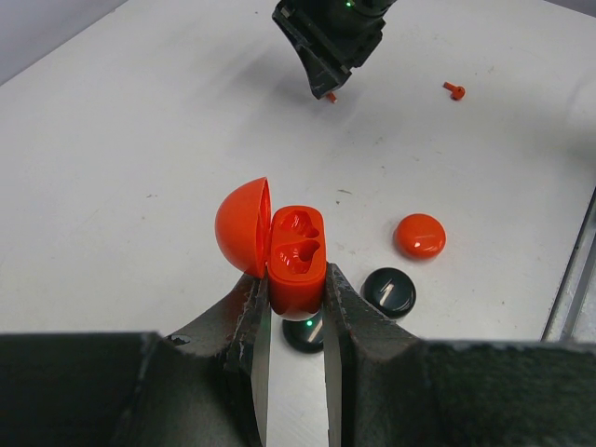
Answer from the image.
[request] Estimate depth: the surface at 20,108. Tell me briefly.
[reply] Looking through the camera, the surface at 20,108 is about 465mm away.
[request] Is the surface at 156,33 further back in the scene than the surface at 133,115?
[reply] yes
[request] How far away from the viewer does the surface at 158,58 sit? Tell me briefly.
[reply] In camera coordinates, the surface at 158,58 has a depth of 508mm.
